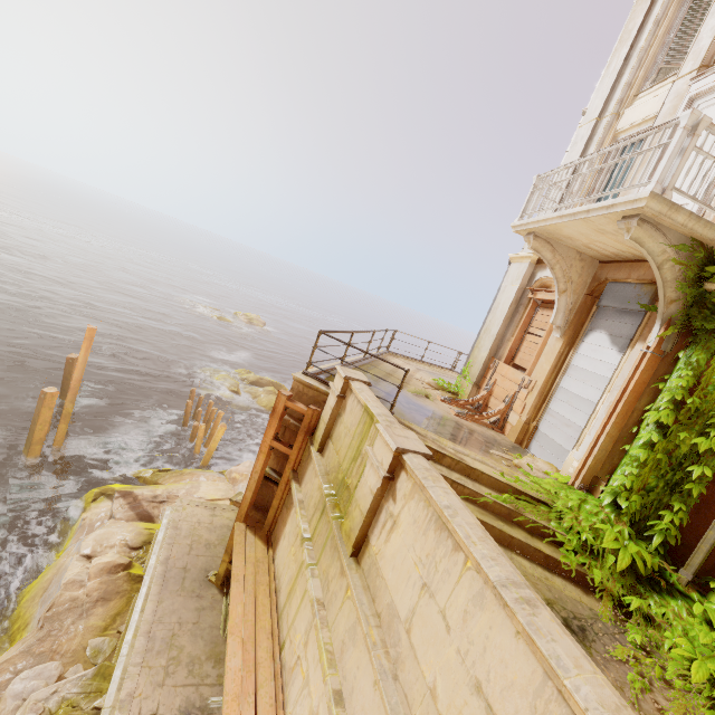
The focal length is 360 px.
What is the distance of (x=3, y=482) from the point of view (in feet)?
42.3

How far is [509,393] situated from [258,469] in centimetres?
647

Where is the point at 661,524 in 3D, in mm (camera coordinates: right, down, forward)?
(4471, 2453, 5250)

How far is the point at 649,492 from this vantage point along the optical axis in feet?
18.0

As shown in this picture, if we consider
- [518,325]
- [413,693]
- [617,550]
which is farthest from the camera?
[518,325]

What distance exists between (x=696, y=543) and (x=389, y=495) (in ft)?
16.1

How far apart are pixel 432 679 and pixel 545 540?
3233 mm

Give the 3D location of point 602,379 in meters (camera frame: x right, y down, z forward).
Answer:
(4.91, 0.44, 7.16)

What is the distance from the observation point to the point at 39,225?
68.1 meters

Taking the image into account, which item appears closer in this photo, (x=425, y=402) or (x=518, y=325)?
(x=425, y=402)

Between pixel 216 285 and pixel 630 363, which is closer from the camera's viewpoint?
pixel 630 363

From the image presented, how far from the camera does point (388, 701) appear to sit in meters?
2.97

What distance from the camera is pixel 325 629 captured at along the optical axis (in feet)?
13.9

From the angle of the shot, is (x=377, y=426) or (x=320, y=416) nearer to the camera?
(x=377, y=426)

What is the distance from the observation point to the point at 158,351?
1184 inches

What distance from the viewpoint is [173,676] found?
20.0 feet

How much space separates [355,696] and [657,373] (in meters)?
6.25

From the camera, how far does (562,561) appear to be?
16.3ft

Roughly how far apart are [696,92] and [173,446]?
22.2 m

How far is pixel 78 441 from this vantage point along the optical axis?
53.4ft

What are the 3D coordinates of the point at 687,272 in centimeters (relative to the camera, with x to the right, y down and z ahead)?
(494, -128, 535)

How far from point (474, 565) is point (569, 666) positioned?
805mm

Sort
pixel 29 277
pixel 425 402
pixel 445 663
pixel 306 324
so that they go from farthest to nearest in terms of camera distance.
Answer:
pixel 306 324 > pixel 29 277 > pixel 425 402 > pixel 445 663
